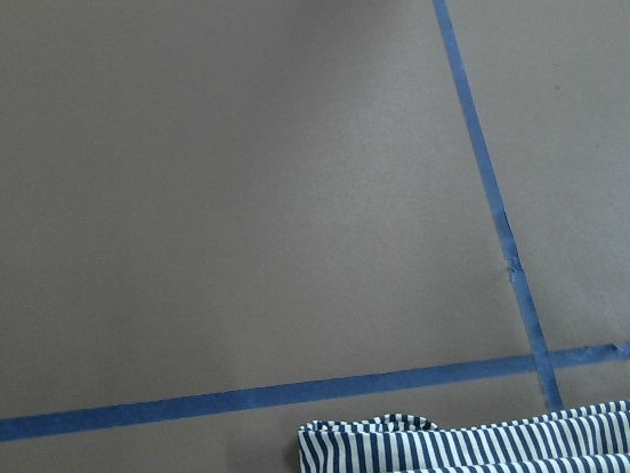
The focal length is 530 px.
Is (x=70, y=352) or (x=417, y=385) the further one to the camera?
(x=417, y=385)

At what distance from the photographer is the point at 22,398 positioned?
0.245m

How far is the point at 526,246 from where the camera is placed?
327 millimetres

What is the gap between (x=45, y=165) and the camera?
0.952 feet

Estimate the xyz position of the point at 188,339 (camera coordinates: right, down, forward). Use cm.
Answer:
(-6.4, 5.3, 26.9)

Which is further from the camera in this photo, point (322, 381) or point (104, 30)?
point (104, 30)

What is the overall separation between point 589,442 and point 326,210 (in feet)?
0.613

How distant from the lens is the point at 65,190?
28.7cm

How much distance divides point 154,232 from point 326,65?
15.8 cm

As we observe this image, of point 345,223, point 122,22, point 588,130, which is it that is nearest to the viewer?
point 345,223

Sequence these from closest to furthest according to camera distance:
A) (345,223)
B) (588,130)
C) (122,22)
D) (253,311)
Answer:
(253,311) → (345,223) → (122,22) → (588,130)

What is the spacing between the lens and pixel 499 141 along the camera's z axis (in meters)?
0.354

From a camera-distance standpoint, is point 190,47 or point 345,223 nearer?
point 345,223

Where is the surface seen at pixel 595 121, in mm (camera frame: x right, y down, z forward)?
(196, -80, 376)

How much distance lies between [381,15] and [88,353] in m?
0.290

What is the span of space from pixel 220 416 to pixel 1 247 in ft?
0.465

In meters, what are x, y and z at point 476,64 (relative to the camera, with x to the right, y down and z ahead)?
(0.113, -0.120, 0.375)

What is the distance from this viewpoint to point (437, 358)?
0.290m

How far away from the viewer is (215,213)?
298 millimetres

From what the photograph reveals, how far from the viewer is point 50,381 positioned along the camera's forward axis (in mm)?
250

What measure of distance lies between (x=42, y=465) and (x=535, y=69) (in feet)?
1.276

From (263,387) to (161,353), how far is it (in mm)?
54

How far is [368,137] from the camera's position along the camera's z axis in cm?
33.5
